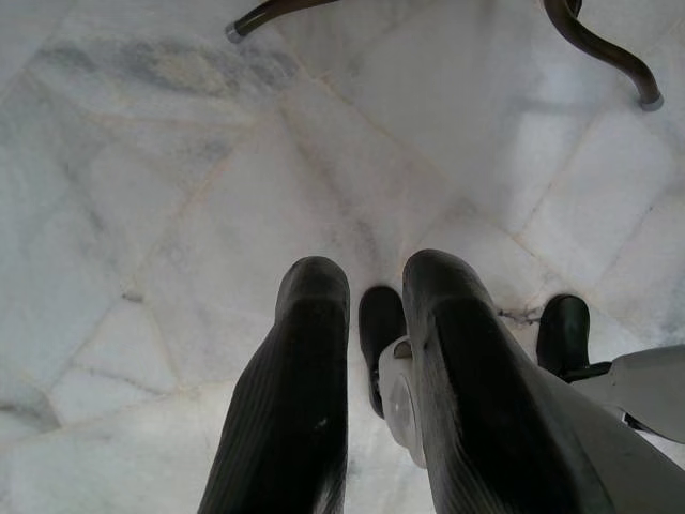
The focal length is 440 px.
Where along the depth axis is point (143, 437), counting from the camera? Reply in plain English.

It's about 65.4 centimeters away.

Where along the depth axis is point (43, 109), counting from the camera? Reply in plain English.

It's about 66.3 centimeters away.

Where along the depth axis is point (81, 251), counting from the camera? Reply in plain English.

It's about 65.7 centimeters away.

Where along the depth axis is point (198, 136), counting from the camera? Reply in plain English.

It's about 65.3 centimeters away.

